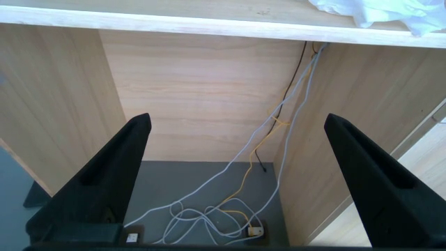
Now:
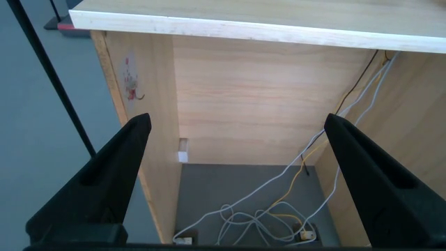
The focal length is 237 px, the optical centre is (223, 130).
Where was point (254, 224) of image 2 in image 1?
[202, 220]
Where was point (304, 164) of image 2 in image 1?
[260, 160]
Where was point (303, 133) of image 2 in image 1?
[254, 129]
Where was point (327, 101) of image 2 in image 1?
[271, 96]
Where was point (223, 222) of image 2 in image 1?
[171, 218]
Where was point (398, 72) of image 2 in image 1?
[325, 66]
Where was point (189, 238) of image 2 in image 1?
[135, 234]
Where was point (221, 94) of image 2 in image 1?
[161, 89]
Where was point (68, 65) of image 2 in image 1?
hidden
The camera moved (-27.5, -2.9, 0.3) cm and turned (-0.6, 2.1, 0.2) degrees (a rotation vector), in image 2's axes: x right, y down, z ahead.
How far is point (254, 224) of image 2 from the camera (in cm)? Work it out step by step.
In image 1: (202, 220)
Lens distortion: small
Without the rotation = (202, 220) rotated by (0.6, -2.1, -0.2) degrees = (194, 218)
Shift in x = 194 − 254 = -60 px
Pixels from centre = 194 − 223 = -29 px
Depth = (focal length × move right − pixels from centre × move ahead) / shift = (237 × (-27.5) − (-29) × 0.3) / (-60) = (-6517.5 − (-8.7)) / (-60) = -6508.8 / (-60) = 108.5 cm
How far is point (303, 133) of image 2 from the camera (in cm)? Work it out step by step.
In image 1: (254, 129)
Lens distortion: small
Without the rotation = (254, 129) rotated by (0.6, -2.1, -0.2) degrees = (245, 126)
Shift in x = 245 − 303 = -58 px
Pixels from centre = 245 − 223 = 22 px
Depth = (focal length × move right − pixels from centre × move ahead) / shift = (237 × (-27.5) − 22 × 0.3) / (-58) = (-6517.5 − 6.6) / (-58) = -6524.1 / (-58) = 112.5 cm
